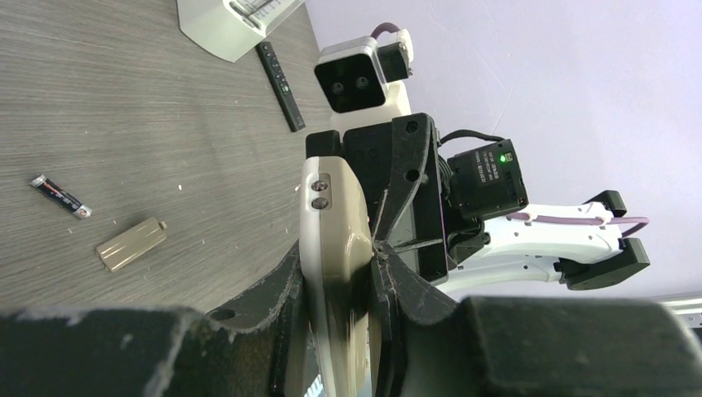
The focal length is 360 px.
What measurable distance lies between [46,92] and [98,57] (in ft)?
0.217

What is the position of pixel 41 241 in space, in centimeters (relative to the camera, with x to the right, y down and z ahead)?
(-21.9, 3.0, 25.0)

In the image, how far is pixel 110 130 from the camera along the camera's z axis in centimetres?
31.6

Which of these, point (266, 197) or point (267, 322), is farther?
point (266, 197)

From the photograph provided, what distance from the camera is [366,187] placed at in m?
0.232

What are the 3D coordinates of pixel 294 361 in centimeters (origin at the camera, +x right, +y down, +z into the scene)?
(-1.3, 3.8, 8.4)

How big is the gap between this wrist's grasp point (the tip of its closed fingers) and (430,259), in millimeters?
83

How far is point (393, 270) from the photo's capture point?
103 millimetres

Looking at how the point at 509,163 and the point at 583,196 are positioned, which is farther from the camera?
the point at 583,196

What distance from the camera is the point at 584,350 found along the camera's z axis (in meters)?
0.032

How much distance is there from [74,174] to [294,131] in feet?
1.211

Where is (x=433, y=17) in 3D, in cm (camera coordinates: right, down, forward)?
(17.7, -39.1, 76.4)

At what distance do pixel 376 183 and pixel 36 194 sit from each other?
24.3 centimetres

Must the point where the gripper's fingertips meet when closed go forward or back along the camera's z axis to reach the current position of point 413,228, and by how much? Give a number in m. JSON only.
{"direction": "forward", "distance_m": 0.065}

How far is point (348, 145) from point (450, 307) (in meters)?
0.175

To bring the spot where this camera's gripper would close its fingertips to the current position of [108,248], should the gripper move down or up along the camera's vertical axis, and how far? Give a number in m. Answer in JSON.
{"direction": "down", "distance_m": 0.022}

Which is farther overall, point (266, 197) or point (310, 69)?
point (310, 69)

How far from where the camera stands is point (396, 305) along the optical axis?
3.09 inches

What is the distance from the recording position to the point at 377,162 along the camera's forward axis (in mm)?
231

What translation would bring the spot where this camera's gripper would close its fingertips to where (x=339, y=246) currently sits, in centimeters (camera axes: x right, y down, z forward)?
(0.0, -0.5, -5.0)

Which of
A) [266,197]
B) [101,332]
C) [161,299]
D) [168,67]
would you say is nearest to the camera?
[101,332]

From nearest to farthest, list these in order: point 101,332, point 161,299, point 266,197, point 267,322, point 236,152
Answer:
1. point 101,332
2. point 267,322
3. point 161,299
4. point 236,152
5. point 266,197

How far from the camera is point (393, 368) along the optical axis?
0.245ft

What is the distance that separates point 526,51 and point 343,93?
640 mm

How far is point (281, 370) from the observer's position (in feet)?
0.220

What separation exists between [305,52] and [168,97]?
1.412 feet

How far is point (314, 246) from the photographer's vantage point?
0.331ft
